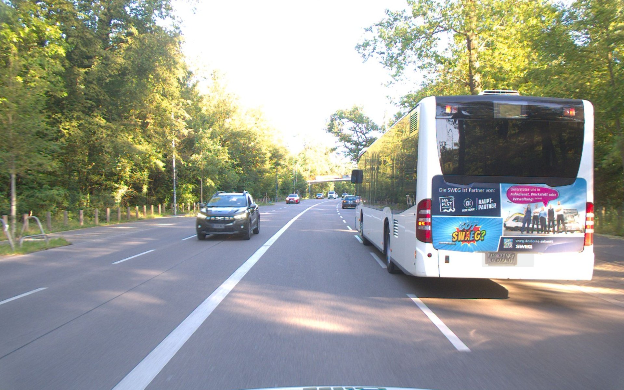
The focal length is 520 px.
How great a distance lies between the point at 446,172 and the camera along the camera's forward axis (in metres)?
6.59

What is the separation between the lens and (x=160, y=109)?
1324 inches

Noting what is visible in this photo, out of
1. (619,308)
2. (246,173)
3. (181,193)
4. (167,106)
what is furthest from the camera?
(246,173)

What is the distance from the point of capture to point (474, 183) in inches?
260

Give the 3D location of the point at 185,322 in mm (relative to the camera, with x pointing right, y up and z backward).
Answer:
(-1653, -1560, -6569)

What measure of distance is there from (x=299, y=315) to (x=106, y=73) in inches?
1160

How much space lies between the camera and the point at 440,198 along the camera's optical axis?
663 centimetres

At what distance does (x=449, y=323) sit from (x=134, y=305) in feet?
14.3

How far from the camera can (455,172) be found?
6.59 meters

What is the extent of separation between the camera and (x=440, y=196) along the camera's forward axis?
6.63 metres

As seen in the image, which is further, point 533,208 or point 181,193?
point 181,193

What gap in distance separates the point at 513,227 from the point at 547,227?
437 millimetres

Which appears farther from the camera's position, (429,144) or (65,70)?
(65,70)

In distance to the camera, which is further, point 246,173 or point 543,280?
point 246,173

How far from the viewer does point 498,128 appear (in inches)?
260

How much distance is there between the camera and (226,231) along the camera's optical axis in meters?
17.8

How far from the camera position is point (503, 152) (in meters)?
6.58

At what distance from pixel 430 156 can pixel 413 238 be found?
1.56m

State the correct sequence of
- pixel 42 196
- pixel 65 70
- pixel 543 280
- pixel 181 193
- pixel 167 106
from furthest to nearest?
1. pixel 181 193
2. pixel 167 106
3. pixel 65 70
4. pixel 42 196
5. pixel 543 280

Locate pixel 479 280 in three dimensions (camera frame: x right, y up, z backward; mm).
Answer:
(2048, -1067, -6616)

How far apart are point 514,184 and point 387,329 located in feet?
7.88

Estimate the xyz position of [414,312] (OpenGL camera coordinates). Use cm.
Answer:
(132, -156, -711)

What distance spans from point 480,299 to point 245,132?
62765 millimetres
